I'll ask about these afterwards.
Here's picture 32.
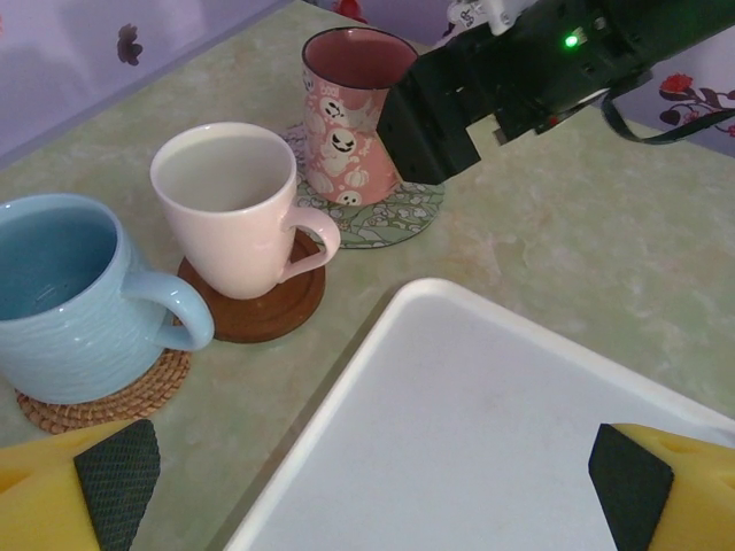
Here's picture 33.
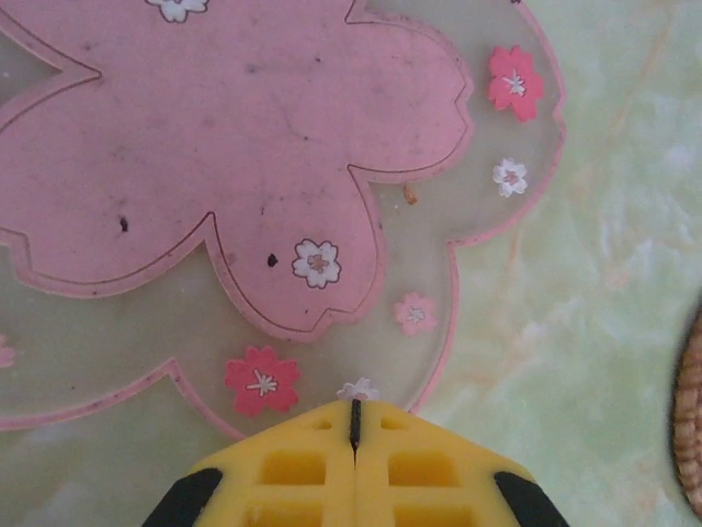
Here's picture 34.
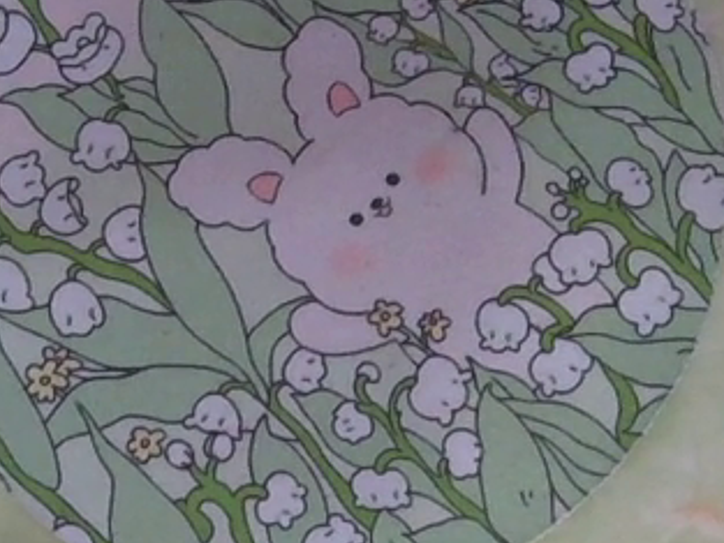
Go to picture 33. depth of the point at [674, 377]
137 mm
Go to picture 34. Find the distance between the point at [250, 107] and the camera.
194 mm
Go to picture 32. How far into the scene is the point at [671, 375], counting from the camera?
328 mm
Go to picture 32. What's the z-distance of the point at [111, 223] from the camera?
253 mm
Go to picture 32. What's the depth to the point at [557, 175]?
455 mm
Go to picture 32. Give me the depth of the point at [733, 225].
432 mm
